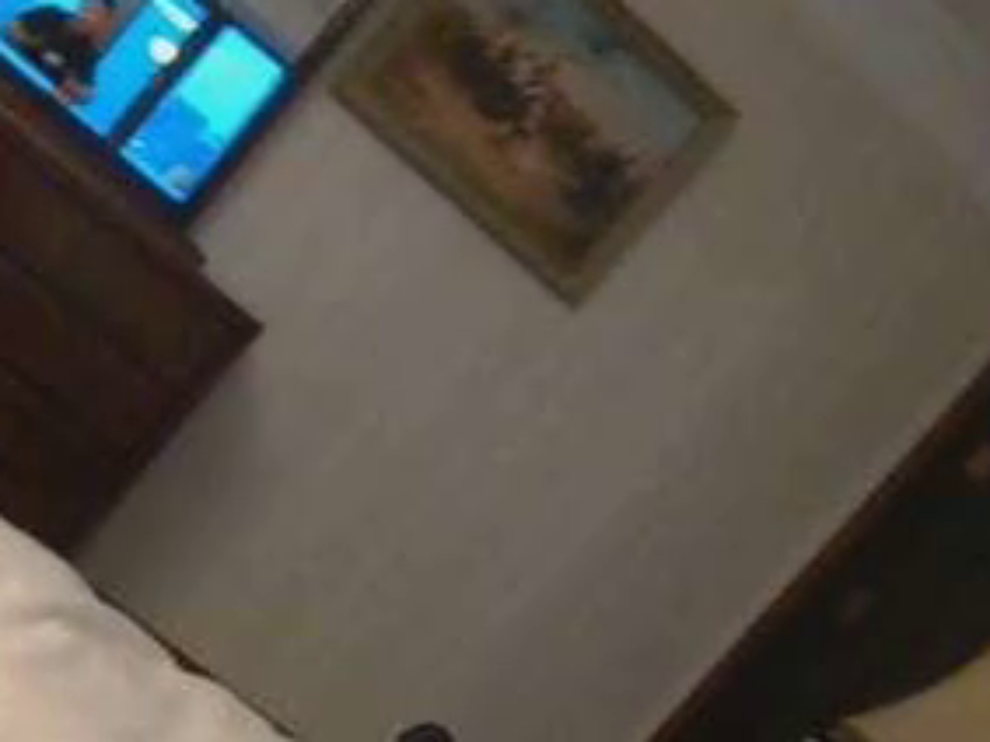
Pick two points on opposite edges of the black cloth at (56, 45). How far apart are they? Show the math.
Real size: about 20.3 cm
Edges: (29, 11), (88, 85)
Size in pixels = sqrt((88 - 29)^2 + (85 - 11)^2) = 95 px
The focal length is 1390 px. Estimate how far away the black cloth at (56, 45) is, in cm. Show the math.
Depth = focal length * real size / size in pixels = 1390 * 20.3 / 95 = 297.0 cm
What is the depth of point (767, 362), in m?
3.535
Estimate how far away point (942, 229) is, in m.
3.517
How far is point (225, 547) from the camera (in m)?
3.454
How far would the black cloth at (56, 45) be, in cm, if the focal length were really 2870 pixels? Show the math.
Depth = focal length * real size / size in pixels = 2870 * 20.3 / 95 = 613.3 cm
